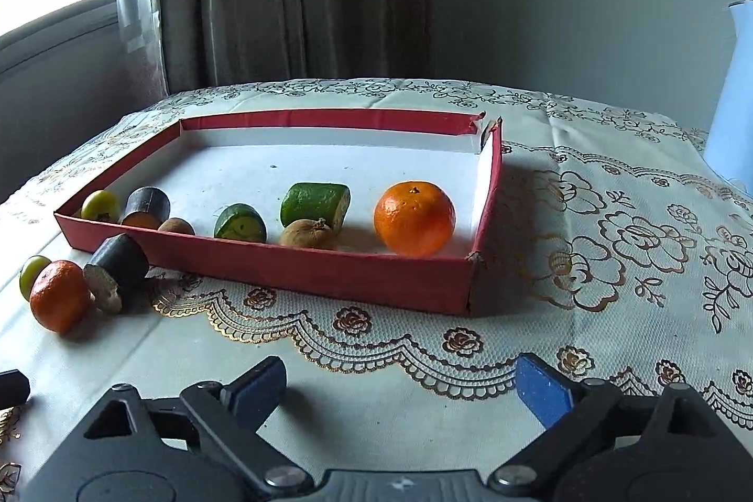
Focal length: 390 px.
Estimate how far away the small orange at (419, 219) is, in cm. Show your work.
True size ≈ 4.4 cm
Endpoints: (373, 219), (455, 219)
Apparent size = 455 - 373 = 82 px
Distance from the camera = focal length * true size / apparent size = 390 * 4.4 / 82 = 20.9 cm
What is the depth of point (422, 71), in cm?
123.2
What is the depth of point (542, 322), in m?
0.18
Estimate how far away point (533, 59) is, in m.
0.98
